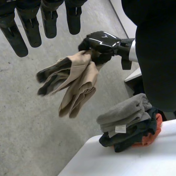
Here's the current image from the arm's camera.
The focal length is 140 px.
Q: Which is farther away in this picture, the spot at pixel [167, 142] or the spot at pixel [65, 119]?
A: the spot at pixel [65, 119]
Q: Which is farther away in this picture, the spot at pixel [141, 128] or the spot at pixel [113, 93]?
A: the spot at pixel [113, 93]
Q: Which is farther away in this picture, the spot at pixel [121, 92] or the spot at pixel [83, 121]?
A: the spot at pixel [121, 92]
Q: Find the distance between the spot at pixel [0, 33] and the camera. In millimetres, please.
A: 709 mm
